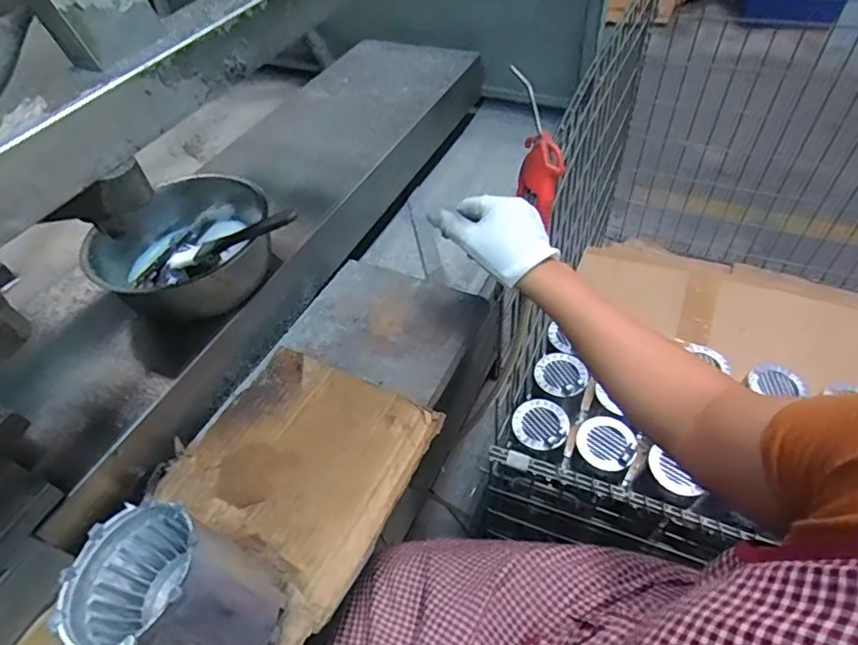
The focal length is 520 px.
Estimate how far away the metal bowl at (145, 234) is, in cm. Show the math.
Edges: (79, 252), (270, 252)
True size ≈ 21.4 cm
Apparent size = 270 - 79 = 191 px
Distance = focal length · true size / apparent size = 520 · 21.4 / 191 = 58.3 cm
